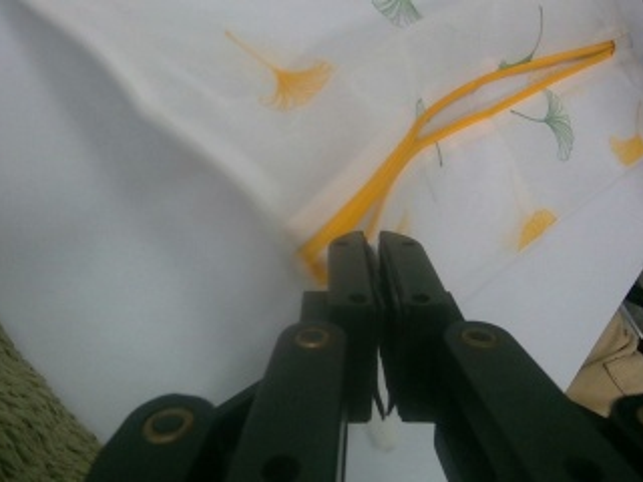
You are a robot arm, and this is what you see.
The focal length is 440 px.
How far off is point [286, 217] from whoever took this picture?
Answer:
20.5 centimeters
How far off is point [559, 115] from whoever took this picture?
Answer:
30.7 centimeters
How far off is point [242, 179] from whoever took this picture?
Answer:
19.9 centimeters
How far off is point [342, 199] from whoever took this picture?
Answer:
22.0 centimeters
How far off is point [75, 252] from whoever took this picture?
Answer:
16.7 centimeters
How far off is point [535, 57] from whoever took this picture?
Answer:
30.6 centimeters
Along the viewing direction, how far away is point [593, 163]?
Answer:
31.7 centimeters
